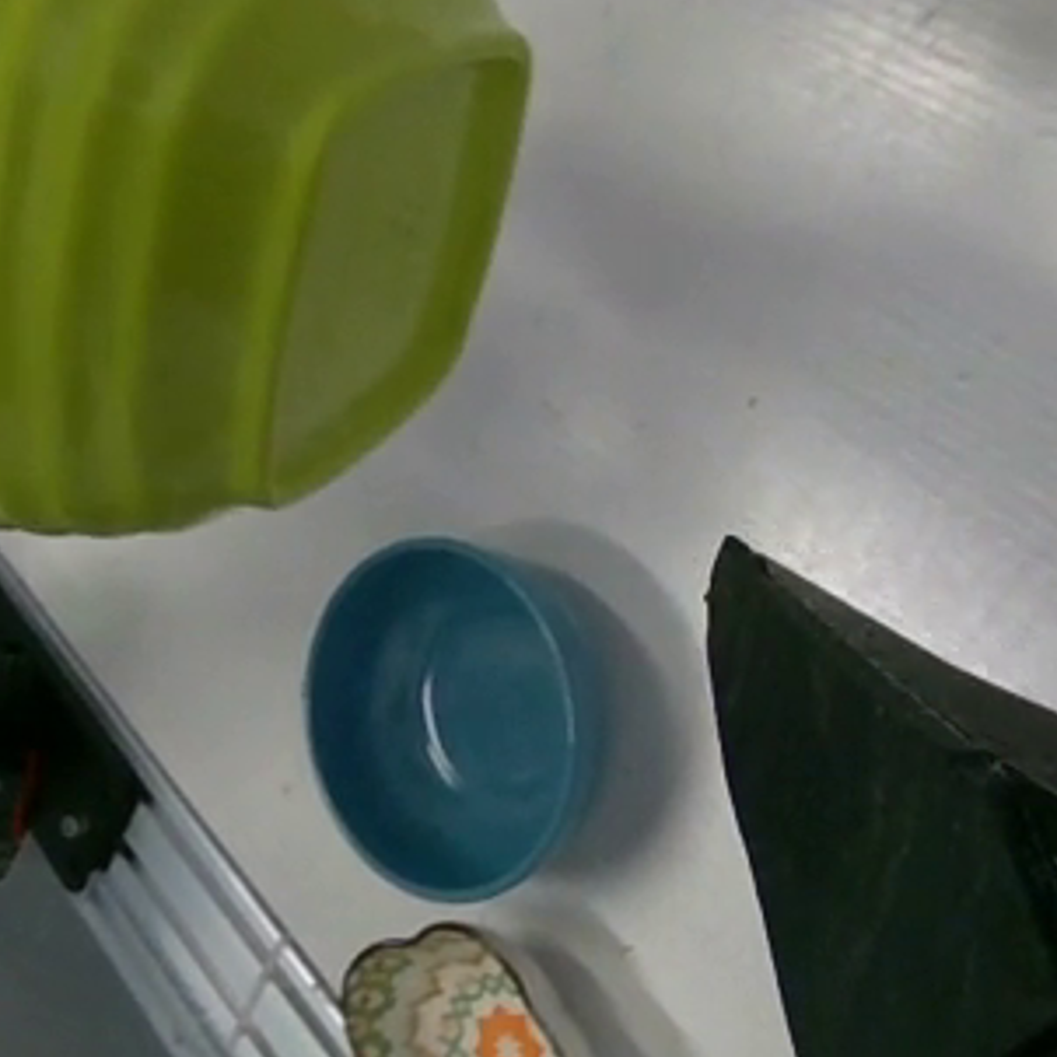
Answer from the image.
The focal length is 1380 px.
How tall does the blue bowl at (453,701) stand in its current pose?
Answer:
~4.1 cm.
